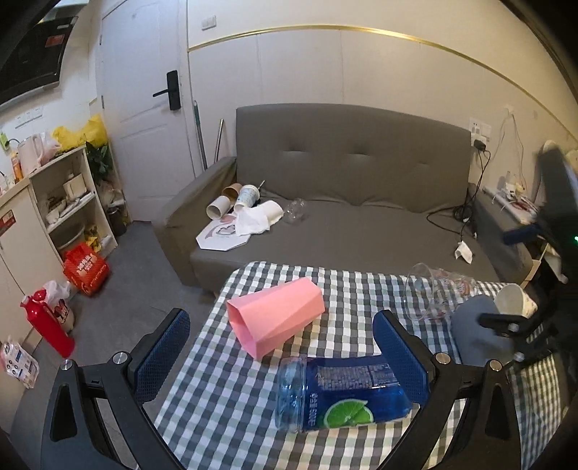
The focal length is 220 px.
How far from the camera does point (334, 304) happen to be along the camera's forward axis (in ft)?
0.910

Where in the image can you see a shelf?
(61, 203)

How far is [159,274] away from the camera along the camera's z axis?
1.108m

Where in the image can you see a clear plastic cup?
(430, 293)

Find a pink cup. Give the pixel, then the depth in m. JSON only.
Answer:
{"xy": [276, 316], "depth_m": 0.208}

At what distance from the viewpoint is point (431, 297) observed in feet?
0.878

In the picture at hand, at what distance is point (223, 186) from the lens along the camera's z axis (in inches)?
38.61

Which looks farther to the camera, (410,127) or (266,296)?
(410,127)

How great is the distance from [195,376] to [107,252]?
1.583 m

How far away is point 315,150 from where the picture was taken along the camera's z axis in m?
0.902

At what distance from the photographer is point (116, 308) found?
2.966 ft

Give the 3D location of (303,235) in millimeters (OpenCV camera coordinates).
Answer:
(77, -42, 771)

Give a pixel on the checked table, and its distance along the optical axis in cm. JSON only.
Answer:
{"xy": [224, 405], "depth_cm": 17.6}

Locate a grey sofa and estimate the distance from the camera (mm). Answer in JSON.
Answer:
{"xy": [347, 203], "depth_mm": 964}

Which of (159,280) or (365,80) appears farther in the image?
(159,280)

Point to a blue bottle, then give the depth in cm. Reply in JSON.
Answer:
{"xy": [343, 394], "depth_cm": 12.9}

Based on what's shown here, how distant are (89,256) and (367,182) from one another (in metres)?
1.551

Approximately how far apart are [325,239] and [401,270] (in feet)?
0.919

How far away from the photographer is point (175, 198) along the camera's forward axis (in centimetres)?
77.2

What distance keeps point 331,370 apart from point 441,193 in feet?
3.409

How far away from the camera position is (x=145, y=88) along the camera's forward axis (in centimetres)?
93.5

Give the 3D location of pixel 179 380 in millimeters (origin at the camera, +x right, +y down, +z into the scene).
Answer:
(-112, 146, 195)
